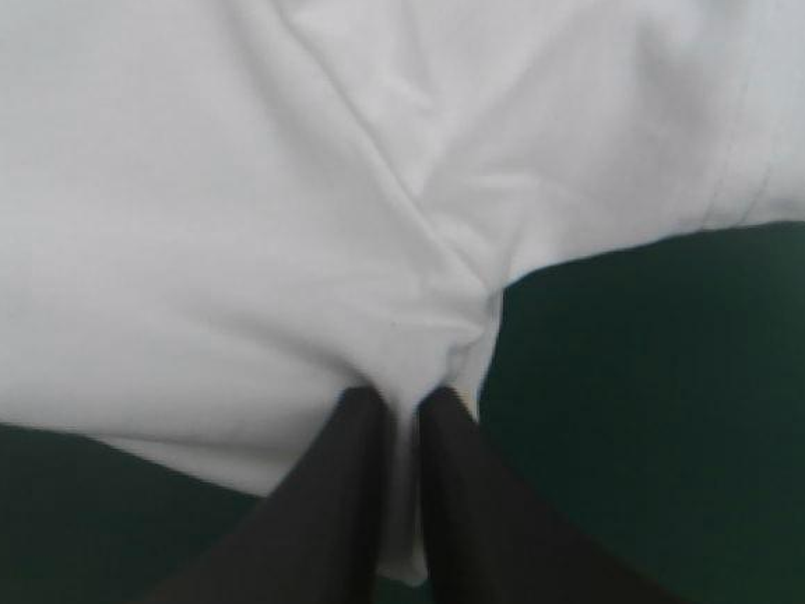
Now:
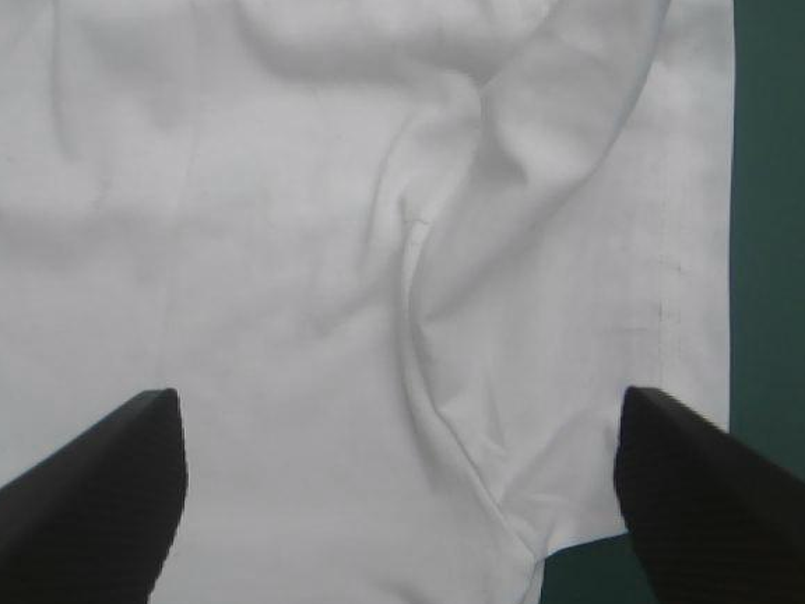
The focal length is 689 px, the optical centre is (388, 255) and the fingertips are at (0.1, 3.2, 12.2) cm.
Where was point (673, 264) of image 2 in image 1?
out of view
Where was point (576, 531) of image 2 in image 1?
[562, 244]
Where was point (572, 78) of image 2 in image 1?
out of view
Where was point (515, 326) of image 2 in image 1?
out of view
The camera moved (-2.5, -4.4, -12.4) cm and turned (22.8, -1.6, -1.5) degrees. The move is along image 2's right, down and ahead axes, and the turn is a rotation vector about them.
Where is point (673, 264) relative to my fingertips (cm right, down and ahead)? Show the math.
In image 1: out of view, so can't triangulate
Depth by eye: about 23.9 cm
Right of the camera = (x - centre x) * depth / focal length = (673 - 388) * 23.9 / 689 = 9.9 cm
Down from the camera = (y - centre y) * depth / focal length = (264 - 255) * 23.9 / 689 = 0.3 cm
From the fingertips = (right, down, depth) - fingertips = (9.9, 0.3, 23.9) - (0.1, 3.2, 12.2) = (9.8, -2.9, 11.7) cm
Would the fingertips close on that exact spot? no
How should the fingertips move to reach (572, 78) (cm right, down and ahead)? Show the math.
In image 1: out of view, so can't triangulate
Depth by eye: about 20.7 cm
Right of the camera = (x - centre x) * depth / focal length = (572 - 388) * 20.7 / 689 = 5.5 cm
Down from the camera = (y - centre y) * depth / focal length = (78 - 255) * 20.7 / 689 = -5.3 cm
From the fingertips = (right, down, depth) - fingertips = (5.5, -5.3, 20.7) - (0.1, 3.2, 12.2) = (5.4, -8.5, 8.5) cm
Would the fingertips close on that exact spot? no
